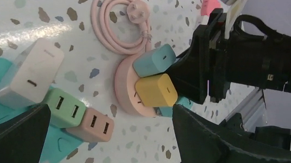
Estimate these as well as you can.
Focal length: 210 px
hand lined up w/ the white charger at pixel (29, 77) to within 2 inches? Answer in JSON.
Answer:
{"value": false}
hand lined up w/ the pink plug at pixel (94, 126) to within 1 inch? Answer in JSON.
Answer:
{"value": false}
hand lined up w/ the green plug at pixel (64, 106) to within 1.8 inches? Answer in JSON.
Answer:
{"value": false}
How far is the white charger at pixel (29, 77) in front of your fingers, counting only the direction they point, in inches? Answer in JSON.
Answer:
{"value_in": 1.2}
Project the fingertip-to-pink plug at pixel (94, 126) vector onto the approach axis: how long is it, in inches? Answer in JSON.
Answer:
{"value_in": 0.9}
